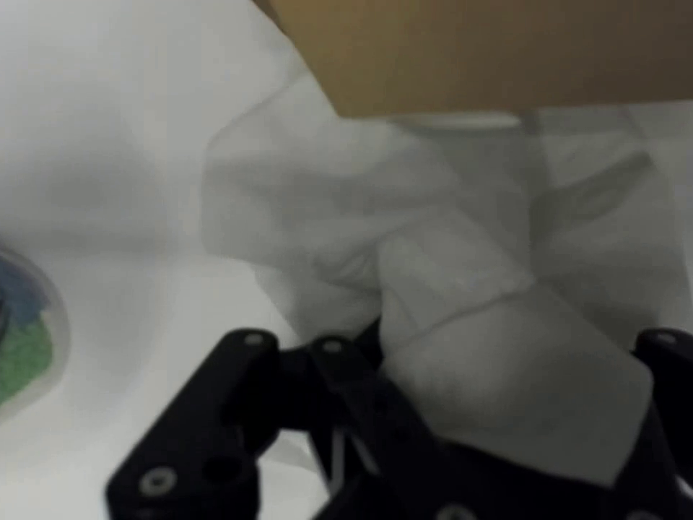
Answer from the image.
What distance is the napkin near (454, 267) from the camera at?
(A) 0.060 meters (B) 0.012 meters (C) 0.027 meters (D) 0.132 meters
D

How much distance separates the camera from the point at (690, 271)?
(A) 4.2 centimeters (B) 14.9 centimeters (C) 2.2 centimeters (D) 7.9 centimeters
B

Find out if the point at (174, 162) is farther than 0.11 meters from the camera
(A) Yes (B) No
A

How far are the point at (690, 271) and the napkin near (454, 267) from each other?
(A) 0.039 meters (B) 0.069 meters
B

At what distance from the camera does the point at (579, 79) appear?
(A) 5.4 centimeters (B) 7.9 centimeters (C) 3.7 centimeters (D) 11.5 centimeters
D

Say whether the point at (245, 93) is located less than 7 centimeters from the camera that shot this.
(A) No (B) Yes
A

